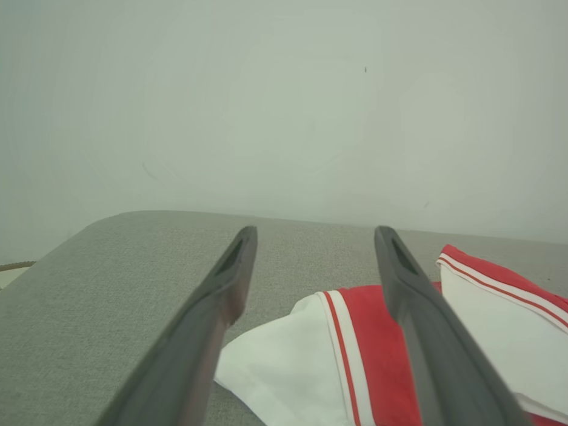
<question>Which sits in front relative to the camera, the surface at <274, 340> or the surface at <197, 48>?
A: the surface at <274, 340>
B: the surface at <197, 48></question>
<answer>A</answer>
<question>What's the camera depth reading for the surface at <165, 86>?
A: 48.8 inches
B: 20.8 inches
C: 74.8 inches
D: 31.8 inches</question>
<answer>B</answer>
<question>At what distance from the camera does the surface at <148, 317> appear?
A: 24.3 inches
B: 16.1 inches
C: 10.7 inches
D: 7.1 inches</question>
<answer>C</answer>
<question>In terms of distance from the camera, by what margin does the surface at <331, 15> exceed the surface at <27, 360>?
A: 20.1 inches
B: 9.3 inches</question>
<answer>B</answer>
